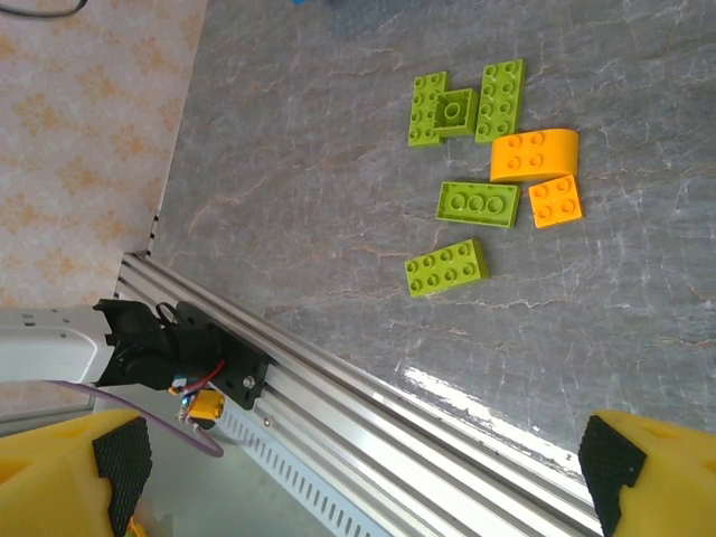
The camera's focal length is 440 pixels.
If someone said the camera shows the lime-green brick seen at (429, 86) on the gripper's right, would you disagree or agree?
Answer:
agree
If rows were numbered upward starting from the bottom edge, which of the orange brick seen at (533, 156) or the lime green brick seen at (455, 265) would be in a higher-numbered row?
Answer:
the orange brick
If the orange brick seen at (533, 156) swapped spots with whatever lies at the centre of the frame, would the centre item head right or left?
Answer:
right
